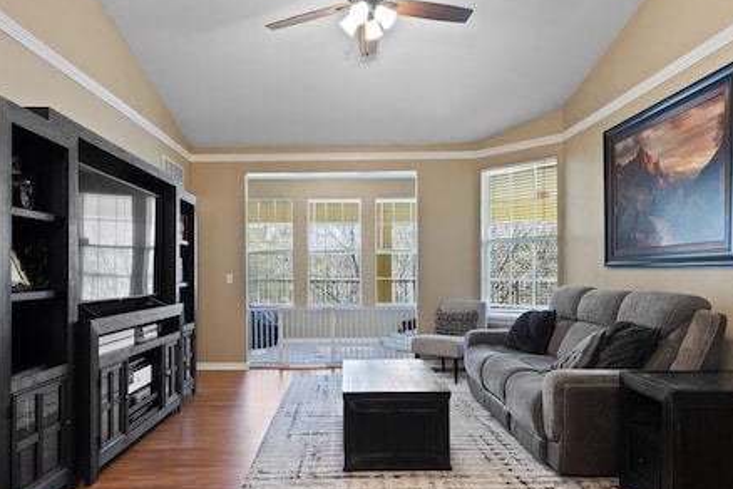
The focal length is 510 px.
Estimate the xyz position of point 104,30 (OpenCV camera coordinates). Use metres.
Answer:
(-2.17, -1.75, 4.20)

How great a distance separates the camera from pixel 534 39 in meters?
4.65

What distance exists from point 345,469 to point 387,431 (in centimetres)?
34

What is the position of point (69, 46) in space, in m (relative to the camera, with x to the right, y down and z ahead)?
(-2.17, -1.44, 3.69)

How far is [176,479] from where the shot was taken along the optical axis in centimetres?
285

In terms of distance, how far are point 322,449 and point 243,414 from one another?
1.18 metres

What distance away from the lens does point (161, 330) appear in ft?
13.5

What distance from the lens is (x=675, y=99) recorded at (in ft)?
12.7

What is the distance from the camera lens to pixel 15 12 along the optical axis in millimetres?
3103

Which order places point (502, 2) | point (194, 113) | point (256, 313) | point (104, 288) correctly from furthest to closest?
point (256, 313) > point (194, 113) > point (502, 2) > point (104, 288)

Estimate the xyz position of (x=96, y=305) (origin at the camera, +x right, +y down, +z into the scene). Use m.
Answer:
(-1.95, 0.44, 3.52)

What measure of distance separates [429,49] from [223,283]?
3642 mm

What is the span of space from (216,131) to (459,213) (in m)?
3.15

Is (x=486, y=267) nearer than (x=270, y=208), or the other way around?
(x=486, y=267)

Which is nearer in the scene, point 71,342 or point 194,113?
point 71,342

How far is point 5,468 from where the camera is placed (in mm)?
2137

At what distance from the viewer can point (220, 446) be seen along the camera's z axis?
343 cm

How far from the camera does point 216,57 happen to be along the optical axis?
4.83 metres

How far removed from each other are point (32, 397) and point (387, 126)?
471 centimetres

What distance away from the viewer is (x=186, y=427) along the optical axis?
3.86m

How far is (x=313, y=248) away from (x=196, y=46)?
391 centimetres

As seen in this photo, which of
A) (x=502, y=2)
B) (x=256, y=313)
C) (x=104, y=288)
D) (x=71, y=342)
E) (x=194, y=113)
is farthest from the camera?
(x=256, y=313)
